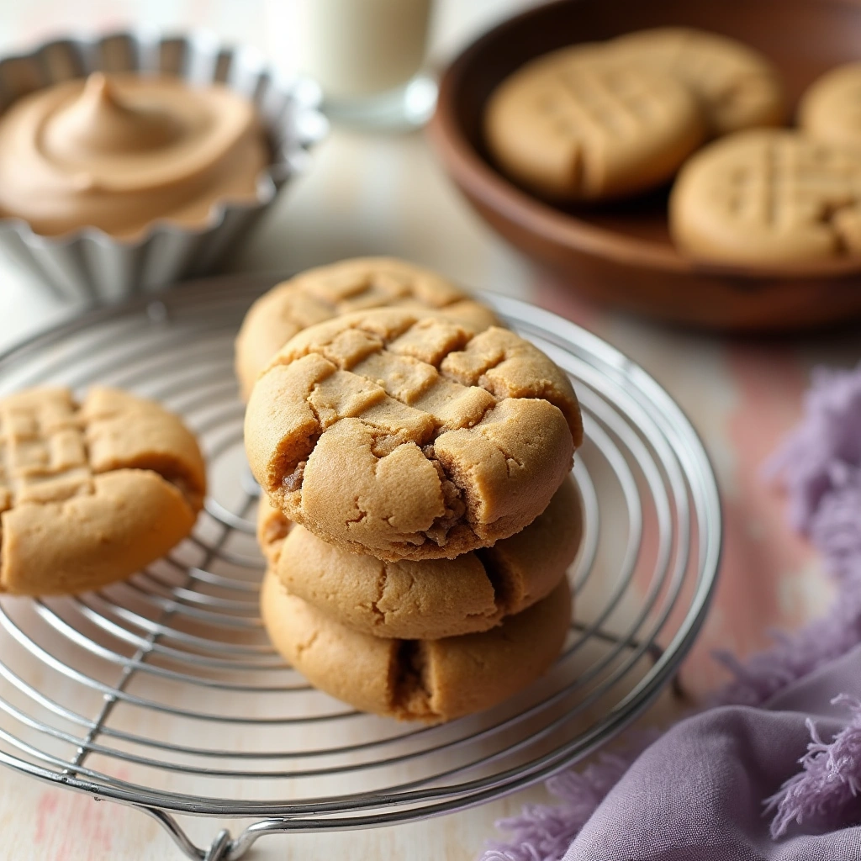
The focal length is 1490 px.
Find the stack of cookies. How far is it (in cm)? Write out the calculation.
Pixel: (414, 498)
Edges: (379, 260), (444, 718)
Size in pixels = √((444 − 379)² + (718 − 260)²) = 463 px
Real size ≈ 8.9 cm
Distance = focal length × real size / size in pixels = 1490 × 8.9 / 463 = 28.6 cm
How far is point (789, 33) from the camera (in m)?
0.51
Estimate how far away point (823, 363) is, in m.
0.42
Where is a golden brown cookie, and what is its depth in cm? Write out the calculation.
Pixel: (409, 432)
Edges: (247, 430), (580, 437)
Size in pixels = √((580 − 247)² + (437 − 430)²) = 333 px
Real size ≈ 6.2 cm
Distance = focal length × real size / size in pixels = 1490 × 6.2 / 333 = 27.7 cm
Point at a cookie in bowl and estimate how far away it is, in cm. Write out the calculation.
Pixel: (590, 124)
Edges: (484, 124), (705, 124)
Size in pixels = 705 − 484 = 221 px
Real size ≈ 6.6 cm
Distance = focal length × real size / size in pixels = 1490 × 6.6 / 221 = 44.5 cm
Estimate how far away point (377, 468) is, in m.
0.27
